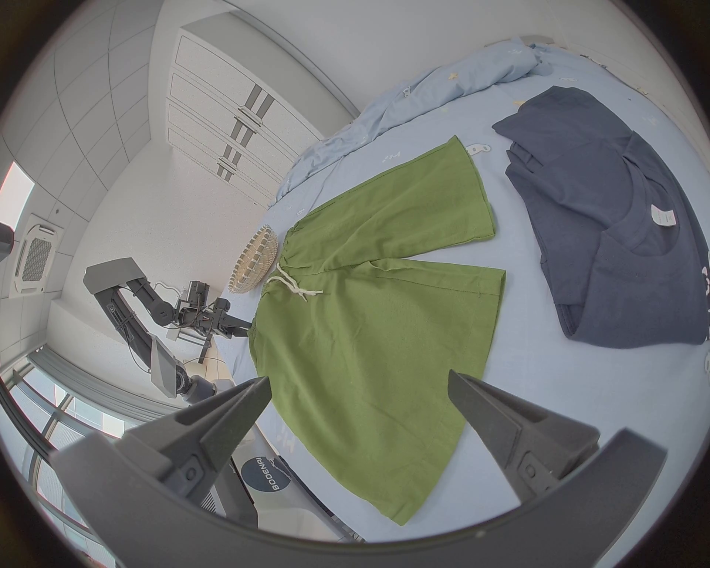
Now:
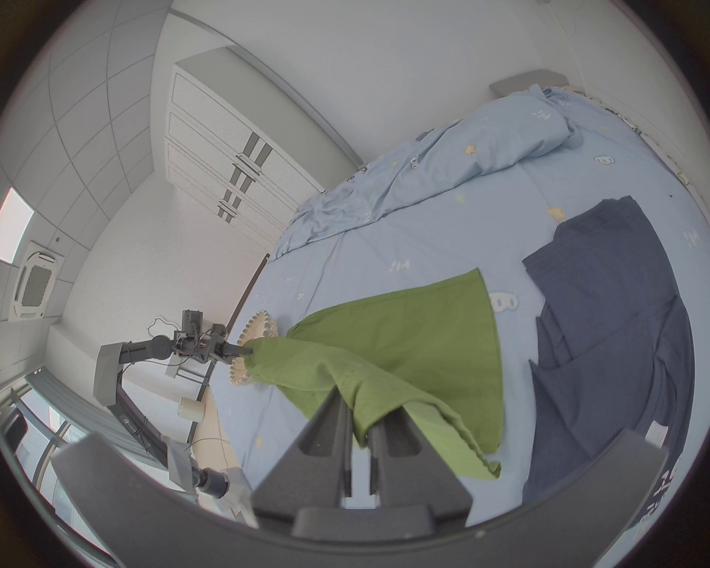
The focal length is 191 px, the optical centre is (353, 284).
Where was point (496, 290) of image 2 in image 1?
[471, 144]
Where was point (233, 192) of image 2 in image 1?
[234, 147]
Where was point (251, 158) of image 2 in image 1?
[252, 111]
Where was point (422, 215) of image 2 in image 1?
[412, 126]
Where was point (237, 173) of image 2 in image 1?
[238, 127]
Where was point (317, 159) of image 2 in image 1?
[318, 110]
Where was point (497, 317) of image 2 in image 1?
[473, 158]
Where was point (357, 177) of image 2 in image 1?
[355, 120]
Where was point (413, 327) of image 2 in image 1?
[403, 182]
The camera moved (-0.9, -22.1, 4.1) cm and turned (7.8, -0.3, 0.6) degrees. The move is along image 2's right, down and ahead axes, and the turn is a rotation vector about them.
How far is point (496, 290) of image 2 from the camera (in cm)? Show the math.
Same point in image 1: (471, 144)
Lens distortion: too large to triangulate
Depth ≈ 25.1 cm
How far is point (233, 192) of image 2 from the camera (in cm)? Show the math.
Same point in image 1: (234, 147)
Lens distortion: too large to triangulate
Depth ≈ 154.2 cm
